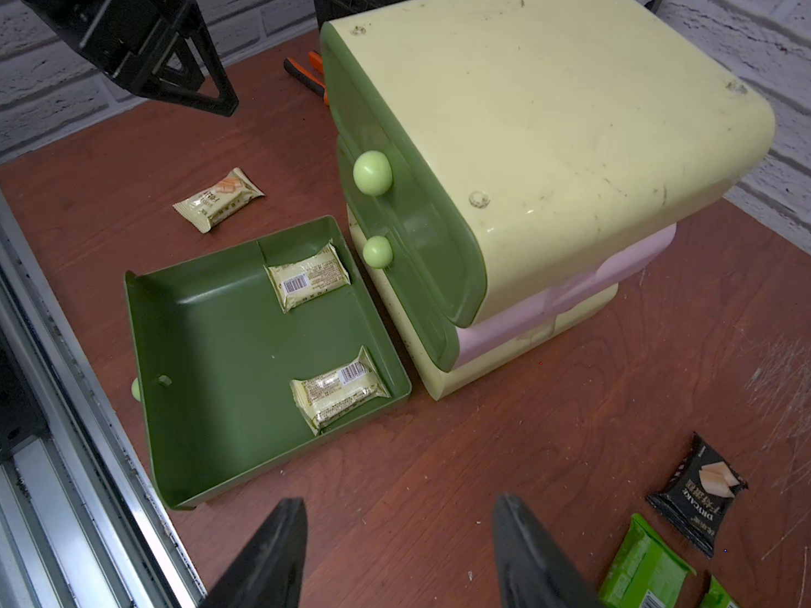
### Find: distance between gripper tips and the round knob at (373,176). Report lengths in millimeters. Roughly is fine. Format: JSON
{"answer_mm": 169}

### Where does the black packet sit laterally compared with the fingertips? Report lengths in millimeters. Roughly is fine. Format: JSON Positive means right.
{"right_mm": 244}

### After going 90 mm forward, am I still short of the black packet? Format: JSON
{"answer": true}

